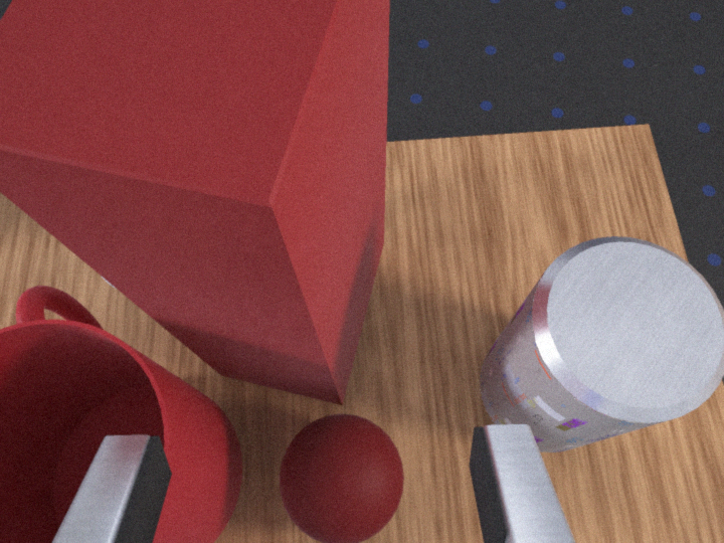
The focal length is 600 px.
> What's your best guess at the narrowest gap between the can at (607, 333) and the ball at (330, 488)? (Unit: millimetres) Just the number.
51
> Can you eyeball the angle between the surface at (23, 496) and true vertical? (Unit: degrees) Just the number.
0
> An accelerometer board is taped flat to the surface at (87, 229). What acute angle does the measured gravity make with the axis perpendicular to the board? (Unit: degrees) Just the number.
90
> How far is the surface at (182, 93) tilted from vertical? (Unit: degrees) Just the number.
90
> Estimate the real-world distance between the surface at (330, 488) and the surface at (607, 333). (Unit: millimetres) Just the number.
126
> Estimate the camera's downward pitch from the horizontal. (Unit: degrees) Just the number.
68
